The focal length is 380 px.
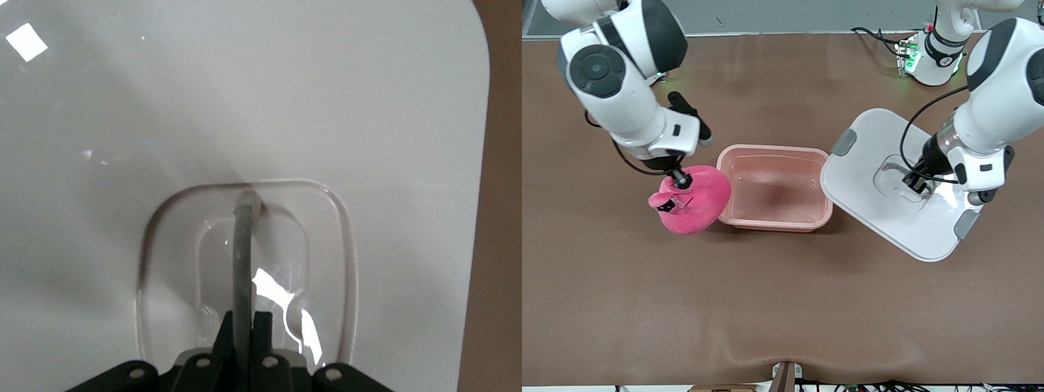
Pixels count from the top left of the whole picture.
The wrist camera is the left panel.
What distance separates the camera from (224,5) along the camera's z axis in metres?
0.19

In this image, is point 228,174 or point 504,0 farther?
point 504,0

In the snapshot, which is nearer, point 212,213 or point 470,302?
point 212,213

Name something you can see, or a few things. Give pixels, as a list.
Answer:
- thin clear handle (244,248)

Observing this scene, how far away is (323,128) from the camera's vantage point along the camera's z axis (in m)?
0.19

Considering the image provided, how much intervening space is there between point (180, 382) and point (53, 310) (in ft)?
0.30

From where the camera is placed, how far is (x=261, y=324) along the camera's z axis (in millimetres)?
147

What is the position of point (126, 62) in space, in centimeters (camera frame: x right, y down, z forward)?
(-5.8, -5.7, 16.5)

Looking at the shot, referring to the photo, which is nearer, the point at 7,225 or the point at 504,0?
the point at 7,225

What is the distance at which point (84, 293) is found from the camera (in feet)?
0.53

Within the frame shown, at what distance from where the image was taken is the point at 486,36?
44.9 cm

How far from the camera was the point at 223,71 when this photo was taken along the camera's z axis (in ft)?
0.57

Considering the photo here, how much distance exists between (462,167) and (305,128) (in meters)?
0.09

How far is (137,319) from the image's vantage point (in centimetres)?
17.1

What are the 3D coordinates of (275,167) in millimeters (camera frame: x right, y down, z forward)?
(7, -13, 178)

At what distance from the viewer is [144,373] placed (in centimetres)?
11.0

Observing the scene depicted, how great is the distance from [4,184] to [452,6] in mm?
223

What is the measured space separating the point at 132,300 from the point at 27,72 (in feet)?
0.38
